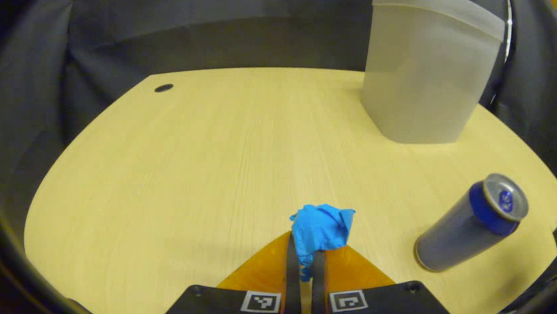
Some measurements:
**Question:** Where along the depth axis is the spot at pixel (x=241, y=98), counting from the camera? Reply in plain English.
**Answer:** Measured from the camera, the spot at pixel (x=241, y=98) is 0.46 metres away.

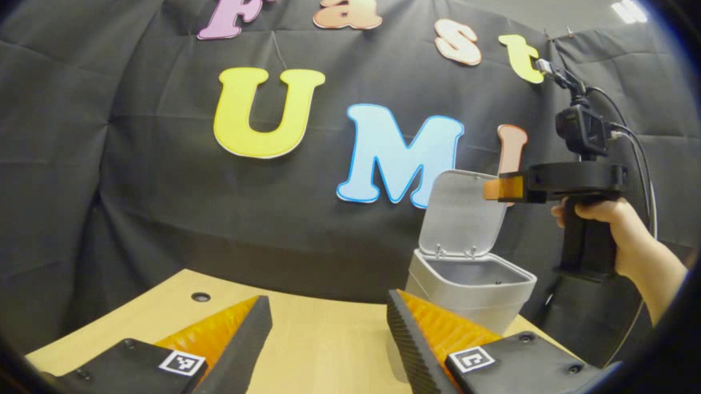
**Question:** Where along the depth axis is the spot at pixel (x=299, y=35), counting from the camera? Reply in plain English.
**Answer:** Measured from the camera, the spot at pixel (x=299, y=35) is 0.50 metres away.

